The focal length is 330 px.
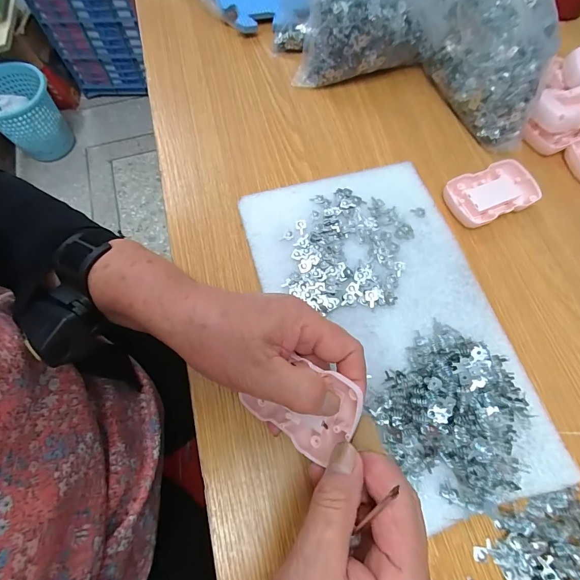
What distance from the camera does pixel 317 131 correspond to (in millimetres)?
367

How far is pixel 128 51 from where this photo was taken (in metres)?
1.36

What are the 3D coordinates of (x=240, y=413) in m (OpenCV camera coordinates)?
(-0.039, 0.099, 0.261)

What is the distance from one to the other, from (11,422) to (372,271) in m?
0.28

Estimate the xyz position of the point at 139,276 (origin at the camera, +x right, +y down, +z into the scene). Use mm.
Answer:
(-98, -8, 213)

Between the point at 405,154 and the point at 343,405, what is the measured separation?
11.56 inches

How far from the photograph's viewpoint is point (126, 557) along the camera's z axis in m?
0.28

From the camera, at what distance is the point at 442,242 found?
1.021ft

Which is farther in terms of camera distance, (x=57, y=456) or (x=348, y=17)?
(x=348, y=17)

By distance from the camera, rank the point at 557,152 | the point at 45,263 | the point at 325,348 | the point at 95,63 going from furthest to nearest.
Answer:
the point at 95,63 → the point at 557,152 → the point at 45,263 → the point at 325,348

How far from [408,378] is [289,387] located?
0.12m

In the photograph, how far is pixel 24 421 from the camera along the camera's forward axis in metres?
0.21

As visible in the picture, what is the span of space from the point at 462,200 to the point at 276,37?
315 millimetres

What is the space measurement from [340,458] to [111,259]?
19.1 cm

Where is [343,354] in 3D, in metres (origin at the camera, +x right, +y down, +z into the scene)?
(0.035, 0.041, 0.211)

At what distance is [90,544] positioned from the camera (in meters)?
0.24

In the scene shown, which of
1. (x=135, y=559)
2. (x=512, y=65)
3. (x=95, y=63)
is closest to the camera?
(x=135, y=559)

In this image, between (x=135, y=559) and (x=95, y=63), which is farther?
(x=95, y=63)

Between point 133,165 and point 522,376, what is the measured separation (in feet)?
4.80

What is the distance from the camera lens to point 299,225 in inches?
12.22

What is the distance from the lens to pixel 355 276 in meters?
0.29

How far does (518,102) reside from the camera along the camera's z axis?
32.7 centimetres
